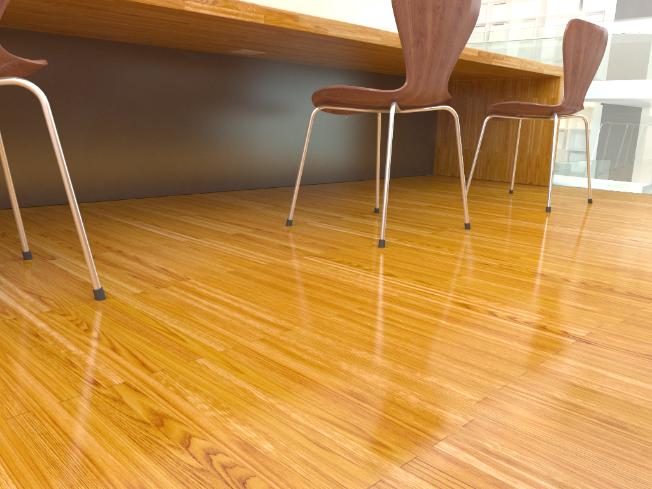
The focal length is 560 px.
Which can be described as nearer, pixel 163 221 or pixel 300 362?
pixel 300 362

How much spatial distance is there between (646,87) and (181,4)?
7.68ft

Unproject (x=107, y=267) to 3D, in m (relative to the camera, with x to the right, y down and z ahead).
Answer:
(-0.45, 0.05, 1.17)

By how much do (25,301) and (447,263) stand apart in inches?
33.6

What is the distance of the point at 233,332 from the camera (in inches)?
33.0

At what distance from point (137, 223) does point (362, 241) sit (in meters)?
0.67

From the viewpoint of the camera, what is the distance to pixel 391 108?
1.43 m

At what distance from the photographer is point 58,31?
5.84 feet

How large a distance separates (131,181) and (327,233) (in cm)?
91

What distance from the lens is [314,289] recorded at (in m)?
1.06

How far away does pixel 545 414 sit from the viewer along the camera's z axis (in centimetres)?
63

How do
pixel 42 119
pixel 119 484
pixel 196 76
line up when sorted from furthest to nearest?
pixel 196 76 → pixel 42 119 → pixel 119 484

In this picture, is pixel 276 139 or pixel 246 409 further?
pixel 276 139

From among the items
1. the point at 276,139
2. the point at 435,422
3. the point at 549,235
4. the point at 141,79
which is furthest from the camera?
the point at 276,139

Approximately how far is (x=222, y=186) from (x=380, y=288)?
1.46m

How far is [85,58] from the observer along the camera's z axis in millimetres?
1911

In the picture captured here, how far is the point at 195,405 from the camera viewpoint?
624mm

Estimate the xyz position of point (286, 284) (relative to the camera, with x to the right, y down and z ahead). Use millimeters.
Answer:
(-75, 78, 1088)

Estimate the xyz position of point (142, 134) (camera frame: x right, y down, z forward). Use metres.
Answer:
(-0.68, -0.41, 2.10)

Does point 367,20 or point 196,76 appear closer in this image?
point 196,76

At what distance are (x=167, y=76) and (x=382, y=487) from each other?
6.41 ft

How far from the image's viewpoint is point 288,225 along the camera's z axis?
1677 mm

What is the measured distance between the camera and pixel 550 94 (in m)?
2.90
